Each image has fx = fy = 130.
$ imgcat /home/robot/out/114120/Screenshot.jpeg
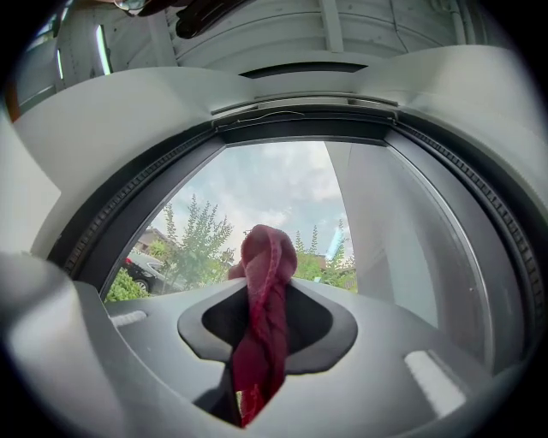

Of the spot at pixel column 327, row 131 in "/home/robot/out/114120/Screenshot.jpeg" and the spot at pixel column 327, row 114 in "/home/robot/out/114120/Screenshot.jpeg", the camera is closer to the spot at pixel column 327, row 114 in "/home/robot/out/114120/Screenshot.jpeg".
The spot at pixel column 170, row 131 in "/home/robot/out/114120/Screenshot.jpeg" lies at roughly 29.1 cm from the camera.
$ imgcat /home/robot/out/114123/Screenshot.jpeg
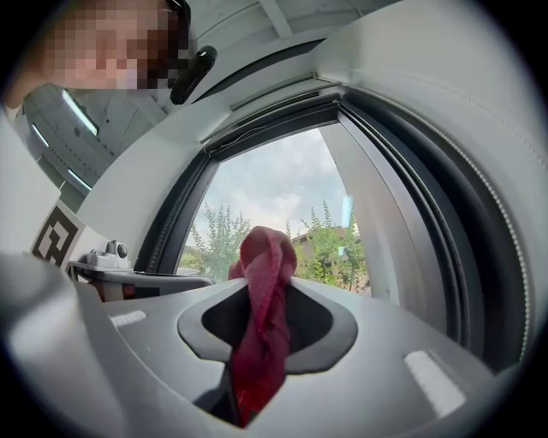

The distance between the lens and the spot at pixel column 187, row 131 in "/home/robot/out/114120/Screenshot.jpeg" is 34.4 cm.
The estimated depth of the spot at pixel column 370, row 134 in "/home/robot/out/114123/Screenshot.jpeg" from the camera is 23.7 cm.
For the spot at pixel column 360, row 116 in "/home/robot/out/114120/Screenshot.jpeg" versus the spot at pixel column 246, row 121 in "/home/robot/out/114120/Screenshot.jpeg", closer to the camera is the spot at pixel column 360, row 116 in "/home/robot/out/114120/Screenshot.jpeg".
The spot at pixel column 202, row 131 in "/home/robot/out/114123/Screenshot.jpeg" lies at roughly 61.4 cm from the camera.
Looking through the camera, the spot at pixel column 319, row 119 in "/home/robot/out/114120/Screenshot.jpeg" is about 34.5 cm away.
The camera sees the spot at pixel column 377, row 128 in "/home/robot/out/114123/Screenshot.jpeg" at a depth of 21.1 cm.
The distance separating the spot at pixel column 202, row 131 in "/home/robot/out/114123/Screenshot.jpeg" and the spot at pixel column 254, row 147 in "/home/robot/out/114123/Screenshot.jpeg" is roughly 34.9 cm.
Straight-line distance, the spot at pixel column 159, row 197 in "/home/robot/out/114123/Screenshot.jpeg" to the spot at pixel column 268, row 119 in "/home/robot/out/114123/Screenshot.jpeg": 52.9 cm.
